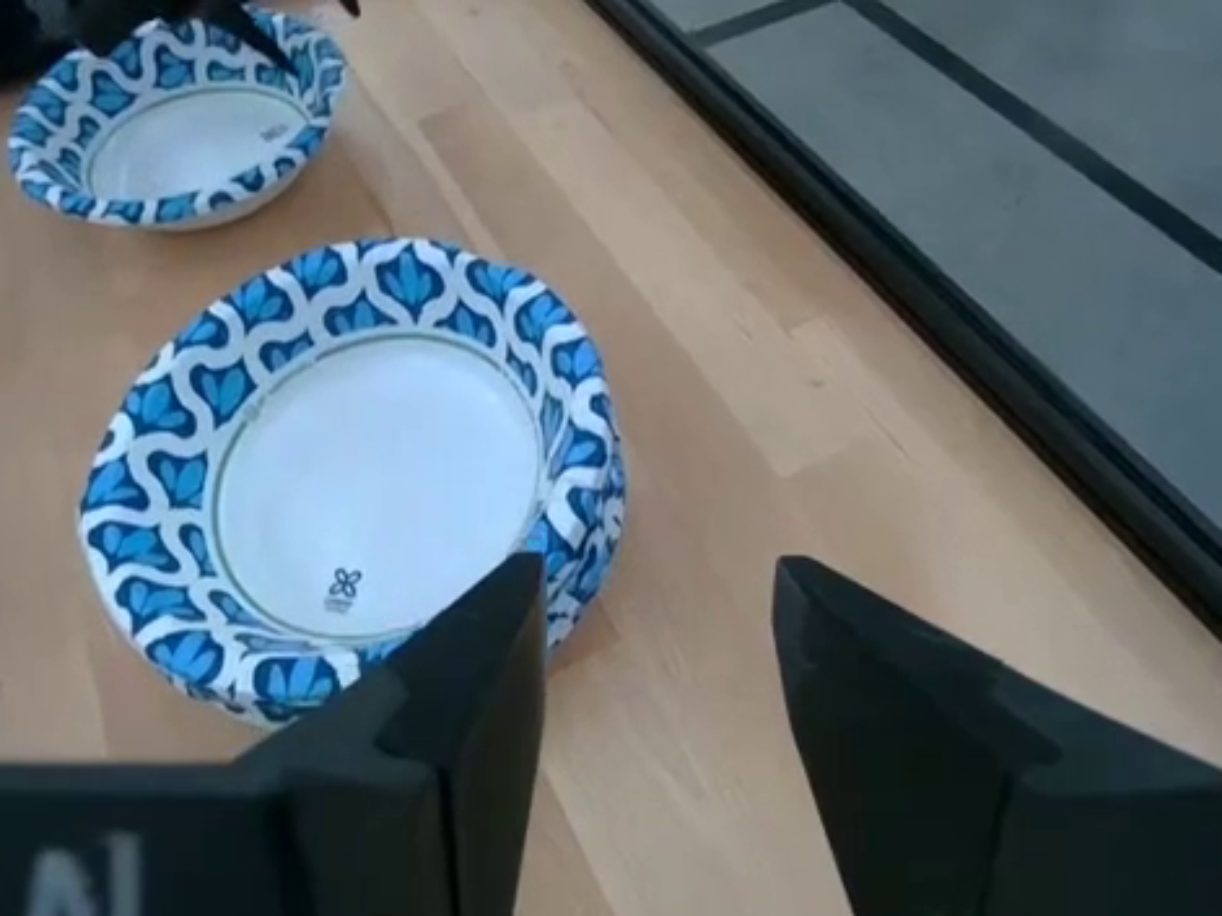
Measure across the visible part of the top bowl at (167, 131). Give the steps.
True size: about 16.5 cm
Opposite edges: (9, 141), (334, 108)
Size in pixels = sqrt((334 - 9)^2 + (141 - 108)^2) = 327 px
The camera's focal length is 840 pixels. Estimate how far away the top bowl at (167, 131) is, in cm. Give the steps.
Depth = focal length * true size / size in pixels = 840 * 16.5 / 327 = 42.4 cm
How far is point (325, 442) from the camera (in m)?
0.324
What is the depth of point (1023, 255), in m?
1.653
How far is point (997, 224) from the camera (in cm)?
170.1
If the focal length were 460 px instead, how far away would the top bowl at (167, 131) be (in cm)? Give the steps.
Depth = focal length * true size / size in pixels = 460 * 16.5 / 327 = 23.2 cm
